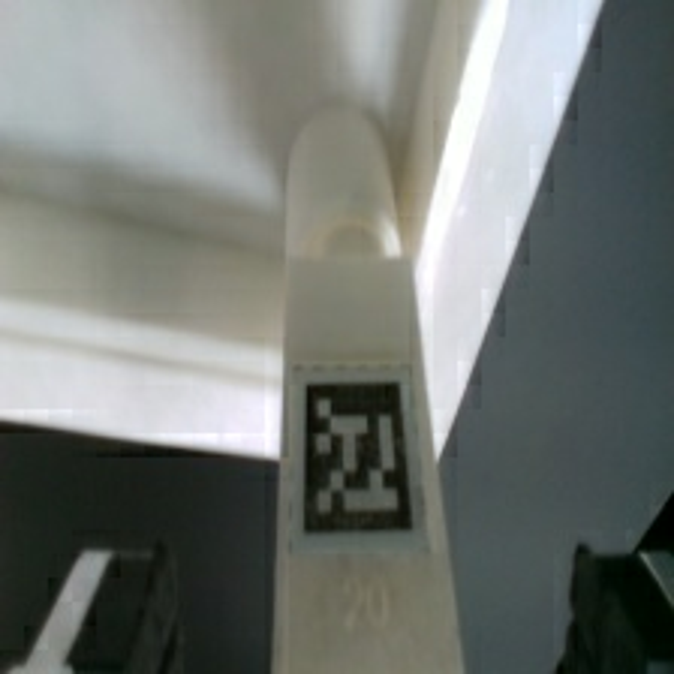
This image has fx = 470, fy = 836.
Compute the depth of the point at column 585, row 76 in camera coordinates. A rough figure will do. Write numbers in words. -> one hundred forty-four millimetres
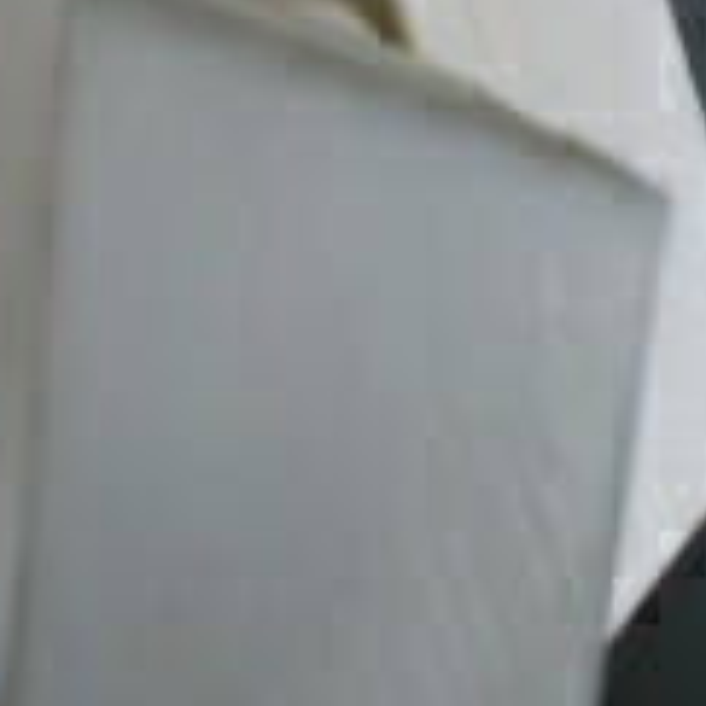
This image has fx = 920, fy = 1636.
Compute the depth of the point at column 399, row 125 in camera coordinates. A rough figure will do. Write numbers in words. -> fifty-three millimetres
